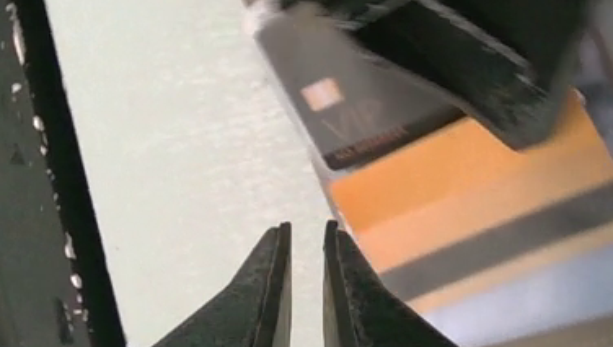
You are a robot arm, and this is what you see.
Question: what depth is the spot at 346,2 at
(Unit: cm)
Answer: 14.9 cm.

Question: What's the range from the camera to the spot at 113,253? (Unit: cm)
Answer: 28.7 cm.

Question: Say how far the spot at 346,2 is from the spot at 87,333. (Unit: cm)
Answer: 20.5 cm.

